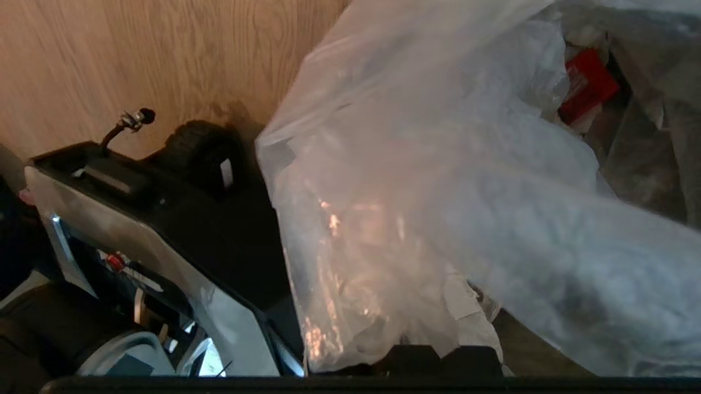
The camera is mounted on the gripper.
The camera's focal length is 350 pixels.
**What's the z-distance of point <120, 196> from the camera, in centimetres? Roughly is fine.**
42 cm

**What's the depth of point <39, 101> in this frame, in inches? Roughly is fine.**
35 in

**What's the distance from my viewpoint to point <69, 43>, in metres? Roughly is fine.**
0.71 m

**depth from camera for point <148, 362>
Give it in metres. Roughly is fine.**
0.49 m

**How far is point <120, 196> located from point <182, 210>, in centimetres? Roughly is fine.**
8 cm

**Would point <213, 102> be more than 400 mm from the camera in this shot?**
yes

